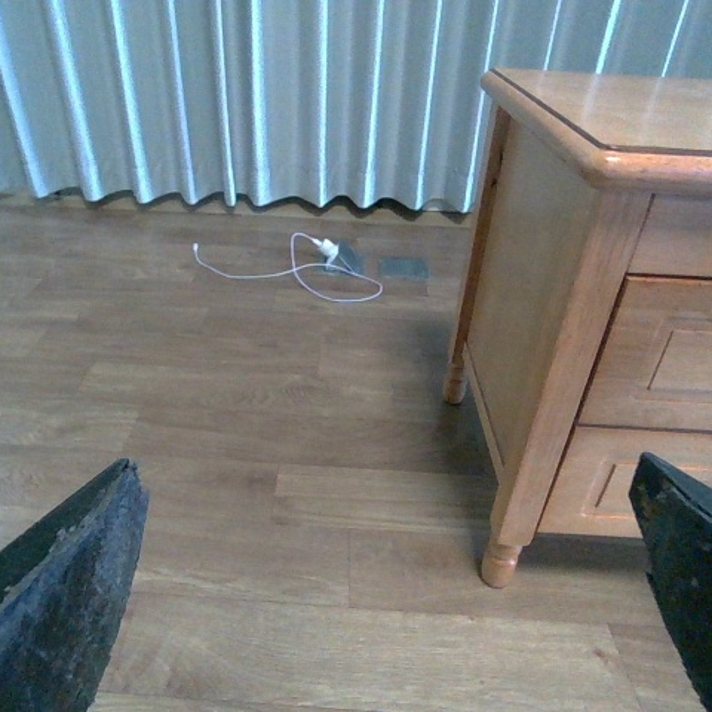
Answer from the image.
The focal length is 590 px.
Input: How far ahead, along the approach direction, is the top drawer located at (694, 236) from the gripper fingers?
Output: Approximately 0.337 meters.
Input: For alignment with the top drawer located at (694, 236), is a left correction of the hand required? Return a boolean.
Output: false
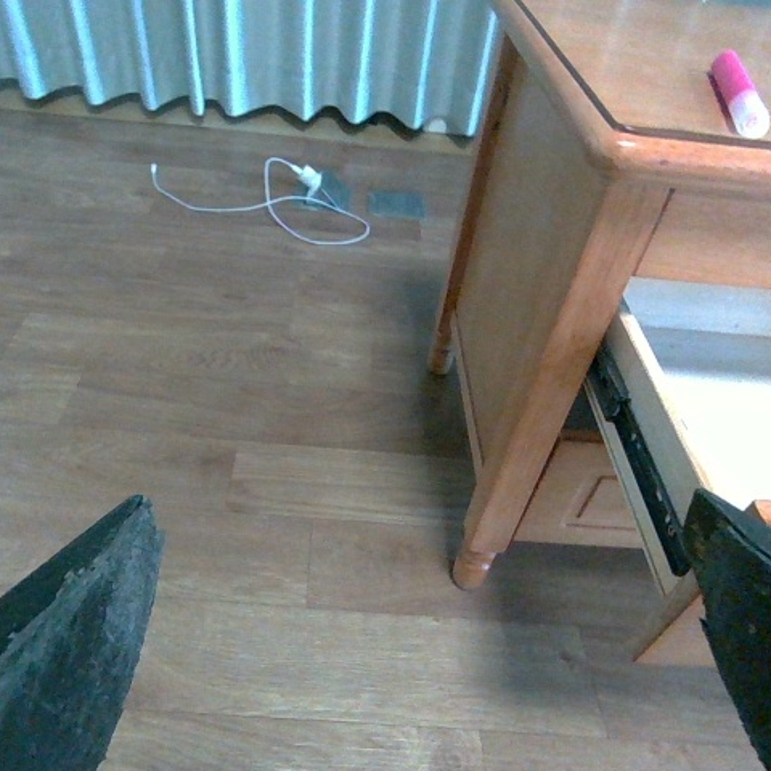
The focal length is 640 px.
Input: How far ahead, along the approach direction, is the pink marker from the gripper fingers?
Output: Approximately 0.293 meters.
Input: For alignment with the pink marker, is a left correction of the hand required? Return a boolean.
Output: false
